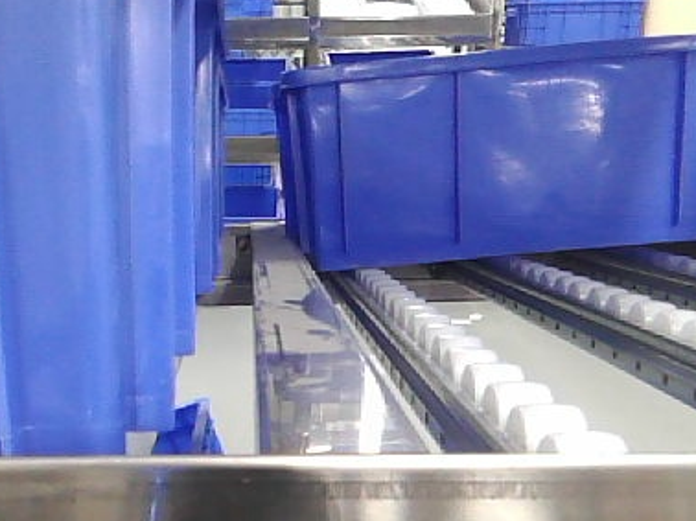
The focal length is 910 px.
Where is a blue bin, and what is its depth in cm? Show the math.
Position in the image: (579, 146)
Endpoints: (551, 48), (568, 248)
Size in the image = sqrt((568 - 551)^2 + (248 - 48)^2) = 201 px
Real size ≈ 16.3 cm
Depth = focal length * real size / size in the image = 910 * 16.3 / 201 = 73.8 cm
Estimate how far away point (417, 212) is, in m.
0.779
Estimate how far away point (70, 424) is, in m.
0.220
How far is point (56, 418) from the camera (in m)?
0.219
